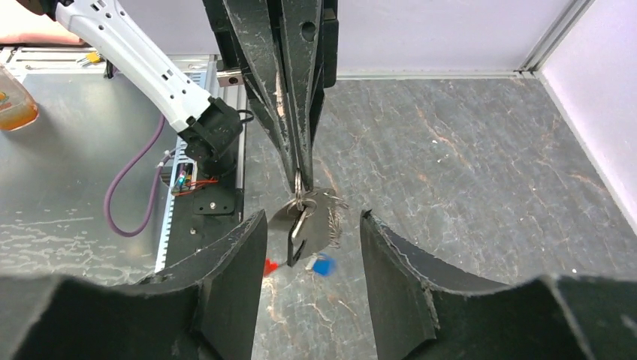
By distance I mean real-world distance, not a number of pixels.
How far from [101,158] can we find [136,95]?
16.1 cm

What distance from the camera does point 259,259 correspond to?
12.4 cm

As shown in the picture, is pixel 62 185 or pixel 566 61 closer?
pixel 62 185

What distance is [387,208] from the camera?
1.892 ft

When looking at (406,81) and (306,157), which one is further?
(406,81)

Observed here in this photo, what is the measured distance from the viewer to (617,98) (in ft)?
2.087

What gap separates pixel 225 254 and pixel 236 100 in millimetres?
639

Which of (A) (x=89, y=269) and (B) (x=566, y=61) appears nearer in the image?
(A) (x=89, y=269)

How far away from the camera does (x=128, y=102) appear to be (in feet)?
2.177

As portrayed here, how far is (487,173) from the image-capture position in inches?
24.78

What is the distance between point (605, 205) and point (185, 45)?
0.929m

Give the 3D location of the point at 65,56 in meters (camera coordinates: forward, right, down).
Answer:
(0.718, -0.561, -0.278)

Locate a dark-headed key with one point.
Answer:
[294,245]

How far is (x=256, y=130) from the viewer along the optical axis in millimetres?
650

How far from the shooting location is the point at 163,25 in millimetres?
692

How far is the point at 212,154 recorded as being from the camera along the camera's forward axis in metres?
0.486

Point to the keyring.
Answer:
(299,183)

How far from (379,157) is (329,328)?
1.064ft

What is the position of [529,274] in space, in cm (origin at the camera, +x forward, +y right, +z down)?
(53.1, 35.0, 15.4)
